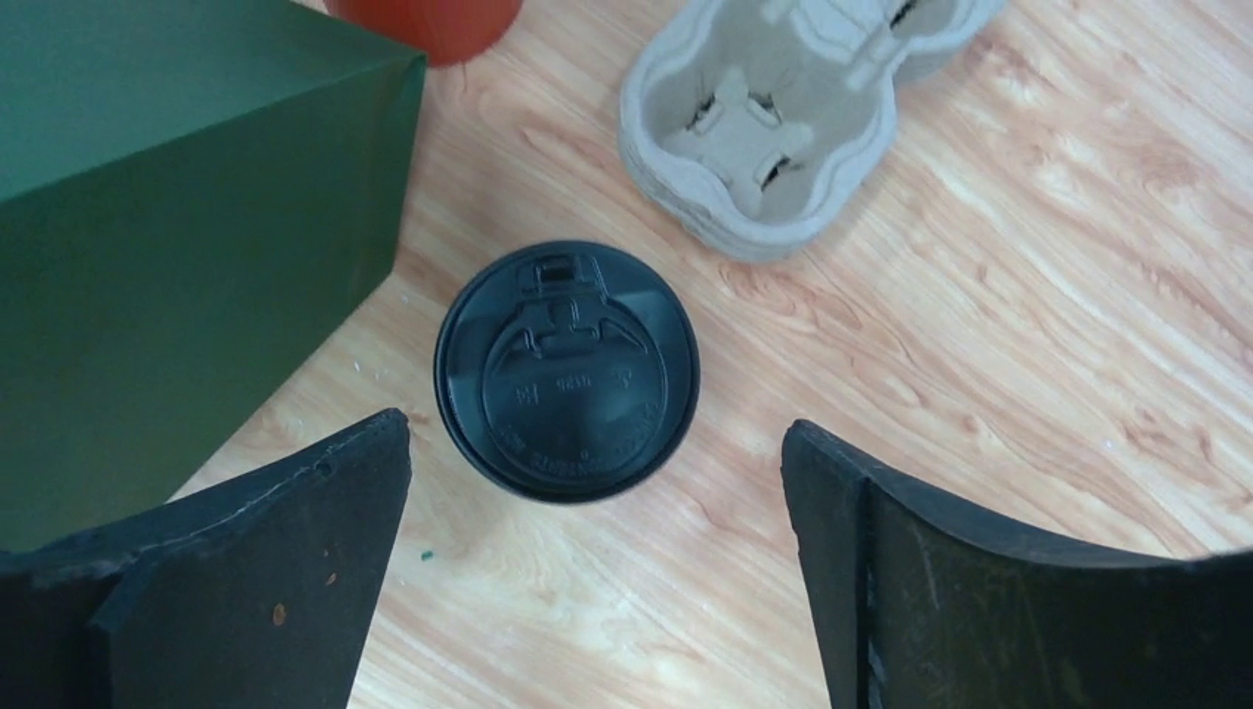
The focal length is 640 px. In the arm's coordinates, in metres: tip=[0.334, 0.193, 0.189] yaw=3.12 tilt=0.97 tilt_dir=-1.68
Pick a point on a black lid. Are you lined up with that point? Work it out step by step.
Black lid: pixel (568, 362)
Spot straight below the gripper: (583, 422)
Error right in the image ≈ -0.005 m
Error up in the image ≈ 0.019 m
Image right, in the arm's axes = (cos(yaw), sin(yaw)) = (cos(3.12), sin(3.12)) = (-1.000, 0.022)
Image up, in the arm's axes = (-sin(yaw), cos(yaw)) = (-0.022, -1.000)
Move = error right × image right + error up × image up = -0.005 × (-1.000, 0.022) + 0.019 × (-0.022, -1.000) = (0.005, -0.019) m
Goal = tip + move = (0.334, 0.193) + (0.005, -0.019) = (0.339, 0.174) m
Distance to move = √(0.005² + (-0.019)²) = 0.01965 m
Lined up (within 0.02 m)? 0.01965 < 0.02, so yes
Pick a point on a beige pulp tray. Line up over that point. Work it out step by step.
Beige pulp tray: pixel (758, 89)
Spot straight below the gripper: (583, 422)
Error right in the image ≈ 0.087 m
Error up in the image ≈ 0.154 m
Image right, in the arm's axes = (cos(yaw), sin(yaw)) = (cos(3.12), sin(3.12)) = (-1.000, 0.022)
Image up, in the arm's axes = (-sin(yaw), cos(yaw)) = (-0.022, -1.000)
Move = error right × image right + error up × image up = 0.087 × (-1.000, 0.022) + 0.154 × (-0.022, -1.000) = (-0.090, -0.152) m
Goal = tip + move = (0.334, 0.193) + (-0.090, -0.152) = (0.244, 0.041) m
Distance to move = √((-0.090)² + (-0.152)²) = 0.177 m
Lined up to begin with (within 0.02 m)? 0.177 ≥ 0.02, so no
